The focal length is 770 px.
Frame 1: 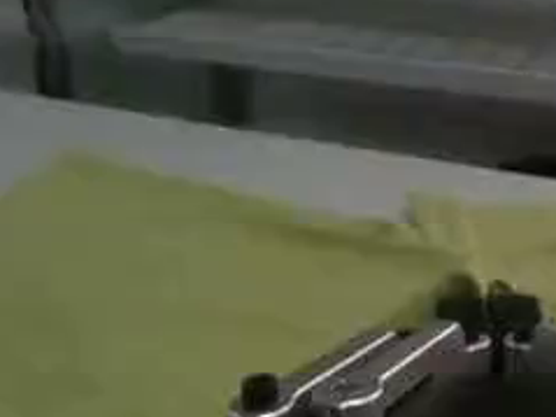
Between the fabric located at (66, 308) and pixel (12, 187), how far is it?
18.5 centimetres.

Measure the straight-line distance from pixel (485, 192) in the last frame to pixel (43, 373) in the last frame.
30.0 centimetres.

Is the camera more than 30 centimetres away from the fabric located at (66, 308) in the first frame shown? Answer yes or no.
Yes.

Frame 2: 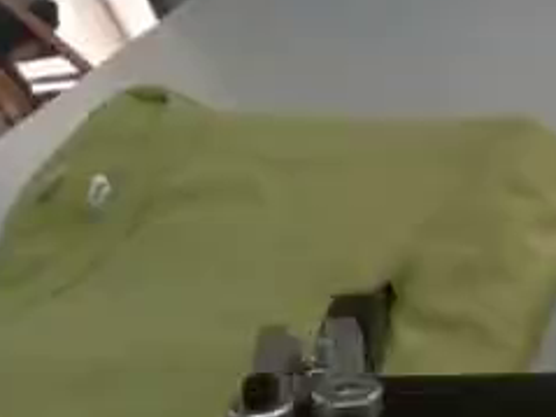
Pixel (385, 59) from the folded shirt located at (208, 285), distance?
19.2 centimetres.

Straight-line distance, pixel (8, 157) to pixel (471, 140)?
41.4 centimetres.

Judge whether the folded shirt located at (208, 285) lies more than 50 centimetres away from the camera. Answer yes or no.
No.

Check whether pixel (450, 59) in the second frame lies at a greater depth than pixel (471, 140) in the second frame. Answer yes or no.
Yes.

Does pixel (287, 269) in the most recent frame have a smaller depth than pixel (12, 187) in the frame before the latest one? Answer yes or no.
Yes.

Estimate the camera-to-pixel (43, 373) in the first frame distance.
42.0 centimetres.

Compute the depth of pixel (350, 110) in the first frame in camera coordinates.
149.8 centimetres.

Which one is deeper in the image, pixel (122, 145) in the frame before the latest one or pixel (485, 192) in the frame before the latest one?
Pixel (122, 145) in the frame before the latest one.

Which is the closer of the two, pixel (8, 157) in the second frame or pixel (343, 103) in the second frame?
Pixel (343, 103) in the second frame.

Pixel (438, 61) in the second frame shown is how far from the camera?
39.2 centimetres.

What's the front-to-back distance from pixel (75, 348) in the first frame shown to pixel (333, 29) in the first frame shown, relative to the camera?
78.3 centimetres.

